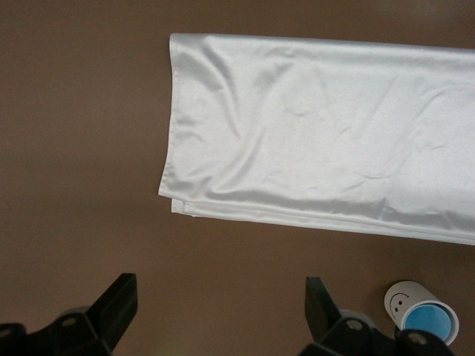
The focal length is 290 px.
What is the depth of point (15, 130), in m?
0.60
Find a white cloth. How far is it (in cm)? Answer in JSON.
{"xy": [335, 135], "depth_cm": 54.5}
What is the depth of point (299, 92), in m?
0.54
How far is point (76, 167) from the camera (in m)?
0.60
